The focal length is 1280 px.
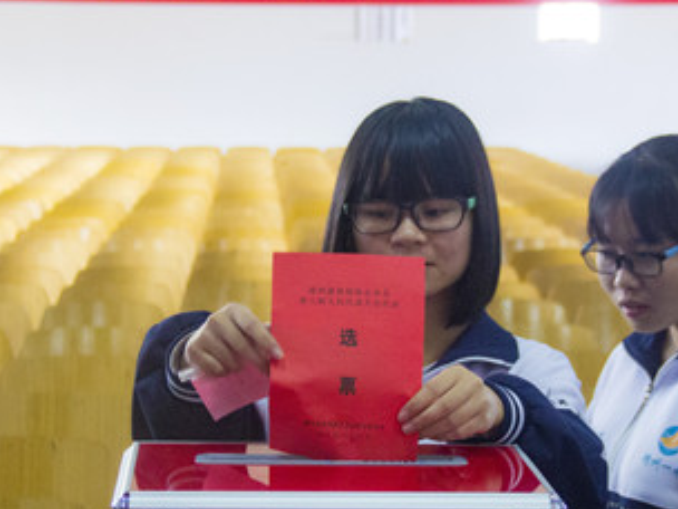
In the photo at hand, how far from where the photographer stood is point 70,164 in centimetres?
1170

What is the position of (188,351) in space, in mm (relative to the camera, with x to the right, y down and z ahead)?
(-128, 83, 1087)

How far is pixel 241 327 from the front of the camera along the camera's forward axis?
3.28 ft

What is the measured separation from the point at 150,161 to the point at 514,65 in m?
4.71

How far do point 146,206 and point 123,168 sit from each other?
295cm

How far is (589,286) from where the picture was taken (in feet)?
16.0

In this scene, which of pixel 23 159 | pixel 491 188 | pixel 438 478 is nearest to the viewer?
pixel 438 478

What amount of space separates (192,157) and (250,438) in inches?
456

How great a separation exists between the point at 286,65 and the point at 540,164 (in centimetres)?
389

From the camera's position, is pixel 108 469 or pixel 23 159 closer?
pixel 108 469

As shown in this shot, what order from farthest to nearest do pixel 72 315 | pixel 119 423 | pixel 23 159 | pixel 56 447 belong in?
pixel 23 159 > pixel 72 315 > pixel 119 423 > pixel 56 447

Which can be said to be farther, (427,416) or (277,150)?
(277,150)

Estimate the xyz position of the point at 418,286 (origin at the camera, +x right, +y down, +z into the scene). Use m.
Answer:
(0.06, 0.02, 0.93)

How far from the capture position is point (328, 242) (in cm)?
129

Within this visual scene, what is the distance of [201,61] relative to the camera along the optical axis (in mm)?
14537

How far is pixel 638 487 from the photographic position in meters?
1.32

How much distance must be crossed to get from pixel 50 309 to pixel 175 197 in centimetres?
412

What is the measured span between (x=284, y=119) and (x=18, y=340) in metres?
10.4

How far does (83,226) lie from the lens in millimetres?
6928

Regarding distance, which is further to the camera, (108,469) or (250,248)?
(250,248)

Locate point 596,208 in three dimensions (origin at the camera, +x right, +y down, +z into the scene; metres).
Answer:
(0.27, -0.05, 1.36)

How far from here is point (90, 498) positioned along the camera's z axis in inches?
108

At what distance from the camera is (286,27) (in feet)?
47.5
